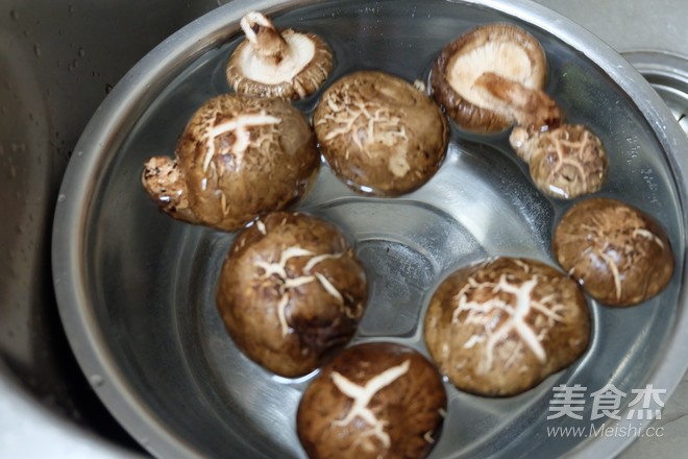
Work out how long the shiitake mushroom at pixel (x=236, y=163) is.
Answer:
It comes to about 0.059m.
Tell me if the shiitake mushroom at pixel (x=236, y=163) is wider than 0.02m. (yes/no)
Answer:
Yes.
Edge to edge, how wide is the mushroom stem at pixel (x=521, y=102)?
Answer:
Approximately 0.013m.
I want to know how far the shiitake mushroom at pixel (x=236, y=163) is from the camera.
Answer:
Roughly 0.340m from the viewpoint.
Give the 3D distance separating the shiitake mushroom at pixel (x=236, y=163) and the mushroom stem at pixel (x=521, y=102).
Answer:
Just about 0.106m.
